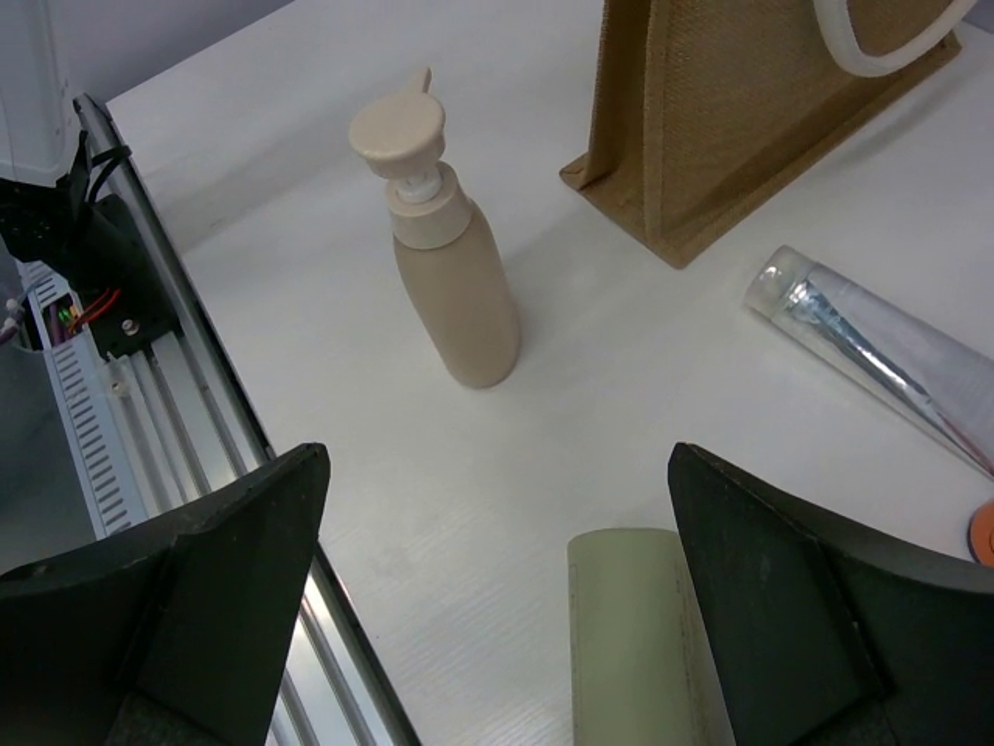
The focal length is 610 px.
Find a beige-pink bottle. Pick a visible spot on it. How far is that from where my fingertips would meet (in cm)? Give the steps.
Where the fingertips would meet: pixel (495, 459), depth ~ 14.9 cm
Beige-pink bottle: pixel (451, 264), depth ~ 34.5 cm
Forward = object depth - fingertip depth = 34.5 - 14.9 = 19.6 cm
Right of the fingertips ~ -2.8 cm
Down from the fingertips ~ -8.4 cm
Distance = sqrt(forward**2 + right**2 + down**2) = sqrt(19.6**2 + (-2.8)**2 + (-8.4)**2) = 21.5 cm
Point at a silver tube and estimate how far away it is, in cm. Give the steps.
Location: (929, 376)
Edge pixels: (866, 388), (916, 318)
Size in pixels = sqrt((916 - 866)**2 + (388 - 318)**2) = 86 px
Actual size ~ 5.5 cm
Distance from the camera = focal length * actual size / size in pixels = 610 * 5.5 / 86 = 39.0 cm
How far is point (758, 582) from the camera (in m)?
0.10
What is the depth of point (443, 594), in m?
0.39
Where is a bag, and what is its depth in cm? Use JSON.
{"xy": [722, 97], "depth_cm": 36.6}
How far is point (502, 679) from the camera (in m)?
0.36
